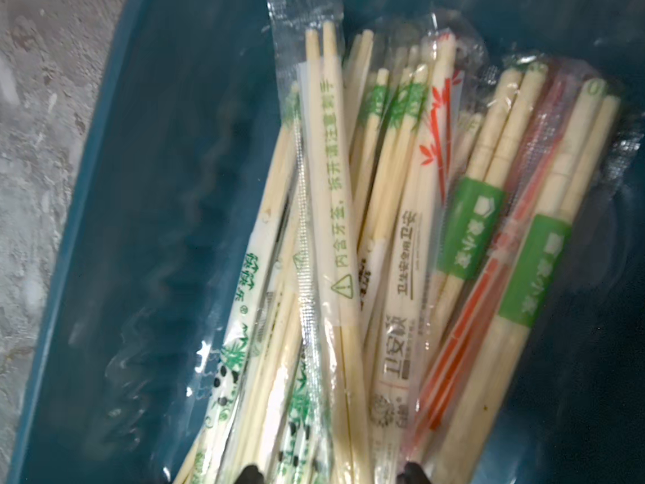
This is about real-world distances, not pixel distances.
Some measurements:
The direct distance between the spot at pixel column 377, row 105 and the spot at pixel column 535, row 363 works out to 95 millimeters.
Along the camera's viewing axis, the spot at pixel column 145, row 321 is 143 millimeters out.
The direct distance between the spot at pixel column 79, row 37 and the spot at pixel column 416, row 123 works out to 187 millimeters.
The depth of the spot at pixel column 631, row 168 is 110 millimeters.
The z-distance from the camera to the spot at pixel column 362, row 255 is 121 millimeters.
